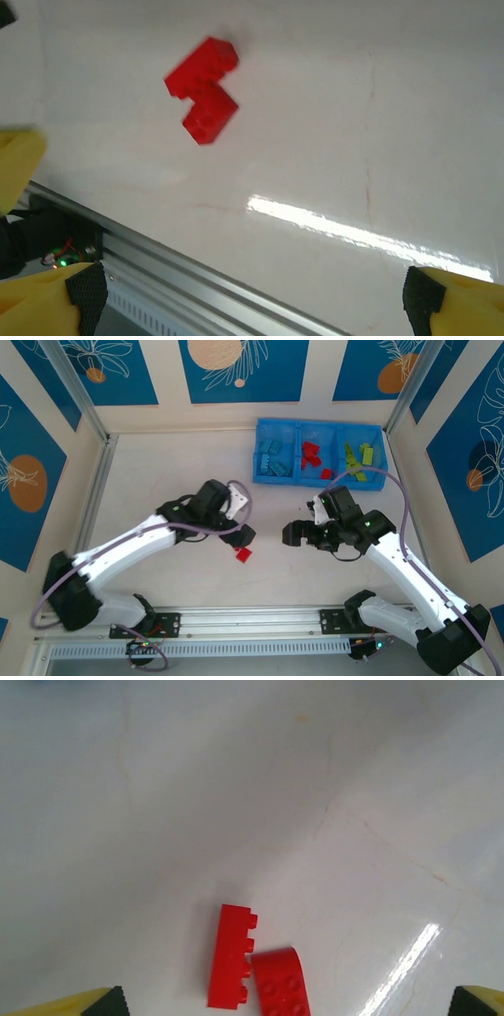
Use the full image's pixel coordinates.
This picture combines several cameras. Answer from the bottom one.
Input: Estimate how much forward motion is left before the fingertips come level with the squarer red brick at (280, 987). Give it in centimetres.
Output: Close to 10.5 centimetres.
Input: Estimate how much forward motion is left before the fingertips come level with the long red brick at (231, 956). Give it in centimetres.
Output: Close to 10.5 centimetres.
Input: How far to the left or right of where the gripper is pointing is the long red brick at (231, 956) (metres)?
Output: Should be 0.033 metres left.
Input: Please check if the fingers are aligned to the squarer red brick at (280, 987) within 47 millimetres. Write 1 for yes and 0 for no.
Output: 0
